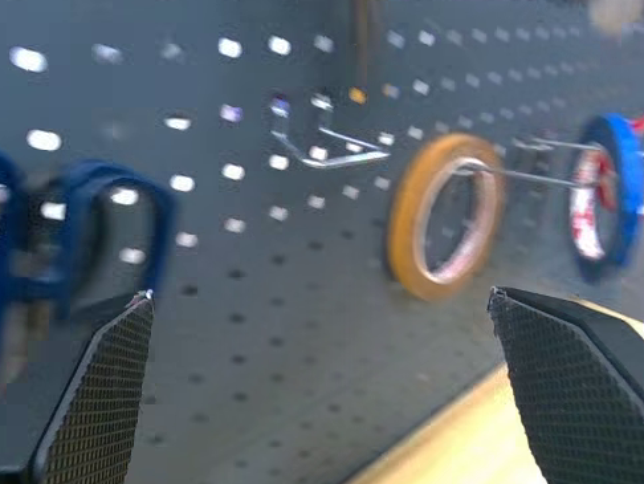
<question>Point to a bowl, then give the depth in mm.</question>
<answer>I don't see a bowl.</answer>
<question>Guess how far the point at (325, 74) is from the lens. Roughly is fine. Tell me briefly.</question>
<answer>The point at (325, 74) sits about 220 mm away.</answer>
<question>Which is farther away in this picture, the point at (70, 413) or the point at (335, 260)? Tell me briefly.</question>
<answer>the point at (335, 260)</answer>
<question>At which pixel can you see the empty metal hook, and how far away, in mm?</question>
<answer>(346, 161), 241 mm</answer>
